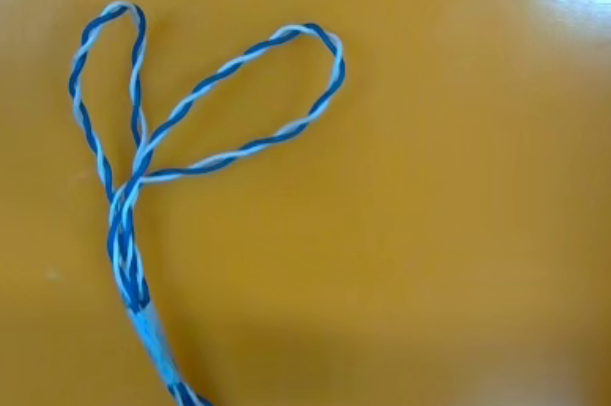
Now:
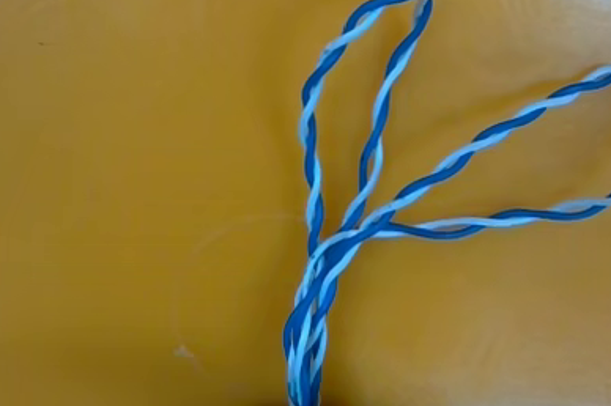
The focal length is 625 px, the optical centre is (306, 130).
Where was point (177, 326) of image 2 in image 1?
[51, 256]
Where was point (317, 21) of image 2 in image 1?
[121, 35]
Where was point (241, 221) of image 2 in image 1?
[87, 177]
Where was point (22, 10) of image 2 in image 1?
out of view
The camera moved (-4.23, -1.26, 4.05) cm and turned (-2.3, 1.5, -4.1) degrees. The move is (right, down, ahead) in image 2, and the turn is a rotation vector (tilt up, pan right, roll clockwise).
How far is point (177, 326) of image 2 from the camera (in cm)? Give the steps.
Same point in image 1: (51, 256)
Lens distortion: small
Corrected for the turn = (51, 256) rotated by (2.3, -1.5, 4.1) degrees = (26, 212)
Parallax in x = 26 - 177 = -151 px
Pixels from centre = 26 - 306 = -280 px
Depth = (focal length * move right - pixels from centre * move ahead) / parallax = (625 * (-4.23) - (-280) * 4.05) / (-151) = (-2643.75 - (-1134)) / (-151) = -1509.75 / (-151) = 10.0 cm
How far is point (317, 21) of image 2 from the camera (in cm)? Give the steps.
Same point in image 1: (121, 35)
Lens distortion: small
Corrected for the turn = (121, 35) rotated by (2.3, -1.5, 4.1) degrees = (110, -6)
Parallax in x = 110 - 317 = -207 px
Pixels from centre = 110 - 306 = -196 px
Depth = (focal length * move right - pixels from centre * move ahead) / parallax = (625 * (-4.23) - (-196) * 4.05) / (-207) = (-2643.75 - (-793.8)) / (-207) = -1849.95 / (-207) = 8.9 cm
